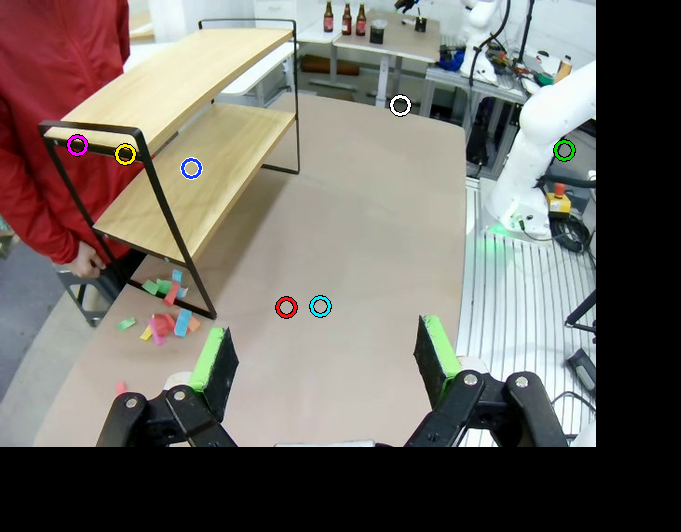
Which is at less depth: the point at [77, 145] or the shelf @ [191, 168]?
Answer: the point at [77, 145]
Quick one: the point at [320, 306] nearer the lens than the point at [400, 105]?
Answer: yes
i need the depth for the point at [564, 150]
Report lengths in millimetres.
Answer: 1918 millimetres
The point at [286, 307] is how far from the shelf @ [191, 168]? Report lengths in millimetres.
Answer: 288 millimetres
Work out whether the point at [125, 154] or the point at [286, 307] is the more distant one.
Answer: the point at [286, 307]
